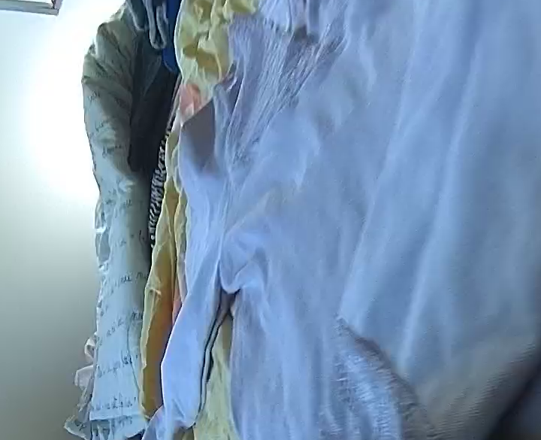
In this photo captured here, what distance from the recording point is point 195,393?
0.40 meters

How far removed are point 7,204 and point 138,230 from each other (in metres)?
1.24

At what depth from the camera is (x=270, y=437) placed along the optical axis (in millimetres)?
254

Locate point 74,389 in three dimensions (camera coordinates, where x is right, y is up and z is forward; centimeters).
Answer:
(-79.7, -61.9, 204.6)

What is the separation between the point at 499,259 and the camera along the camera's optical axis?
13.0 cm

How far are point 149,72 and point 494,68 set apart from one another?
864 mm

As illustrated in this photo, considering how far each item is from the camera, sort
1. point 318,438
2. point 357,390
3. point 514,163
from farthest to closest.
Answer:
point 318,438, point 357,390, point 514,163

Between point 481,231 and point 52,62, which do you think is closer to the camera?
point 481,231

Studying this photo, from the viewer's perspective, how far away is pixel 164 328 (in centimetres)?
61.3

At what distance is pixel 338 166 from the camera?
0.747 ft

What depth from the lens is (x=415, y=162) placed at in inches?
6.82

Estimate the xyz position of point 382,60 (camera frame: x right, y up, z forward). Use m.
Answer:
(0.040, 0.062, 0.208)

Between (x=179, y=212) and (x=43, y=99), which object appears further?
(x=43, y=99)

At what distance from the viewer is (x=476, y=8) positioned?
0.15m

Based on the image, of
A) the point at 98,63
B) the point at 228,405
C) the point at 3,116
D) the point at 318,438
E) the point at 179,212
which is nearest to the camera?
the point at 318,438

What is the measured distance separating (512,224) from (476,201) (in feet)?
0.05

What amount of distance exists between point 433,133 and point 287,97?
0.14 metres

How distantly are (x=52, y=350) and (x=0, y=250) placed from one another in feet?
1.40

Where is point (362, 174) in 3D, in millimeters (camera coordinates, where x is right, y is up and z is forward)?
(34, 17, 209)

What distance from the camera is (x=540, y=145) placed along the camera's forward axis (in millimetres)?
123

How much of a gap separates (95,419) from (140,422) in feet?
0.77

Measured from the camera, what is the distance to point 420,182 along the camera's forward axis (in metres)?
0.17
